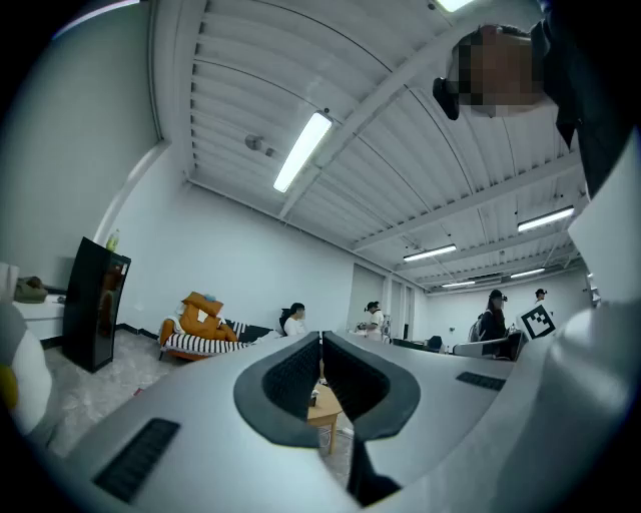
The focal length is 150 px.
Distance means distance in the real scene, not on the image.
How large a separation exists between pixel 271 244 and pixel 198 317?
68.09 inches

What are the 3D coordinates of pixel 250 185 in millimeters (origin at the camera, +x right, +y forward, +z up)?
(-1189, 2402, 1285)

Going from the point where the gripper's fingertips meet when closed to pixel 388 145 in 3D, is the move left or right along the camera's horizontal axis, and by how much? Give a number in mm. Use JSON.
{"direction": "right", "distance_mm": 780}

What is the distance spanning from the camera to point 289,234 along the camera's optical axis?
10.120ft

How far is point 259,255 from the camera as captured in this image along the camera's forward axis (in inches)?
104.98

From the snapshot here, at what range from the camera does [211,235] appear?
7.456ft

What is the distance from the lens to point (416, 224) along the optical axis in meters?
2.34

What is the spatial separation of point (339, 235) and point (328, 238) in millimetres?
350

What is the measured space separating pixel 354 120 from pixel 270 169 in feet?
4.60

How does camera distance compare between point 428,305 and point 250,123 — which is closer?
point 250,123

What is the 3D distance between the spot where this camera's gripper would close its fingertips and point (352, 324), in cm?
379.5

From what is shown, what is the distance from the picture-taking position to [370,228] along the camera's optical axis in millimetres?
3030

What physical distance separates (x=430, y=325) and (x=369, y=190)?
5808 millimetres

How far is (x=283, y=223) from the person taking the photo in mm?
3067

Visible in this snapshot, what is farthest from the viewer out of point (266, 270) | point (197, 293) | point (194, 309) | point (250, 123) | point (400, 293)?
point (400, 293)

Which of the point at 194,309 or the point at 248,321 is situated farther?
the point at 248,321

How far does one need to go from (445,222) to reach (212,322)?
4.10 m

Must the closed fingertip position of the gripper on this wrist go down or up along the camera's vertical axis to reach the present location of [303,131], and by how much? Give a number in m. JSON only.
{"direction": "up", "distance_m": 1.207}

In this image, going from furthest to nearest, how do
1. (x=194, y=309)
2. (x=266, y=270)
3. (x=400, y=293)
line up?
(x=400, y=293), (x=266, y=270), (x=194, y=309)

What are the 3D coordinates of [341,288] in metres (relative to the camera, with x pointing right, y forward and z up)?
(0.523, 3.465, -0.685)

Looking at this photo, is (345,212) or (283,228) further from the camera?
(283,228)

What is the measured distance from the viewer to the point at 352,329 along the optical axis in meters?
3.44

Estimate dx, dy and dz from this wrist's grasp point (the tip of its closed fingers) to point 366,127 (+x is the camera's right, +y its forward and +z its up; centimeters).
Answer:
(49.2, 115.4, 143.0)

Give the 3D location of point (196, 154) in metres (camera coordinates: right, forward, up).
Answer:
(-1.960, 1.768, 1.678)

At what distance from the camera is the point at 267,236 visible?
9.256ft

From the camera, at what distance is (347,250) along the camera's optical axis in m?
3.83

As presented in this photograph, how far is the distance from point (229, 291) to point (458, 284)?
21.506 feet
